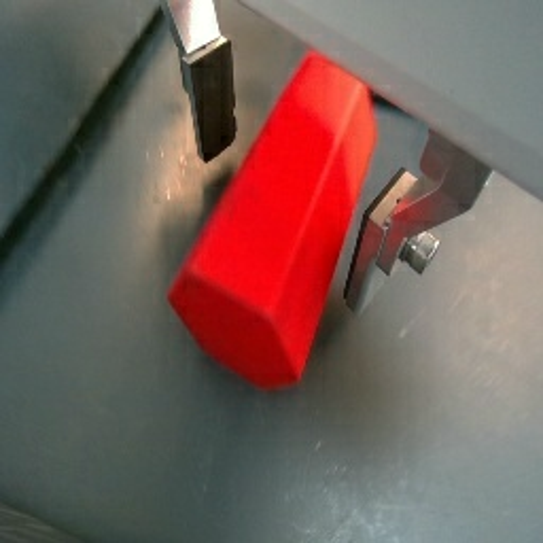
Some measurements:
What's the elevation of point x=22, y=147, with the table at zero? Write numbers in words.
Two centimetres
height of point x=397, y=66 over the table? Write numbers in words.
Nine centimetres
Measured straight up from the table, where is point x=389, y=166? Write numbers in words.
Zero centimetres
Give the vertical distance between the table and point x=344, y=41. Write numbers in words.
Nine centimetres
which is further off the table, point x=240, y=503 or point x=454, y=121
Point x=454, y=121
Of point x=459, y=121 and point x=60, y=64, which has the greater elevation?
Point x=459, y=121
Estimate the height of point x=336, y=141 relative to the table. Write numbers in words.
Four centimetres
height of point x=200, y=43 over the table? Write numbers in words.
Five centimetres
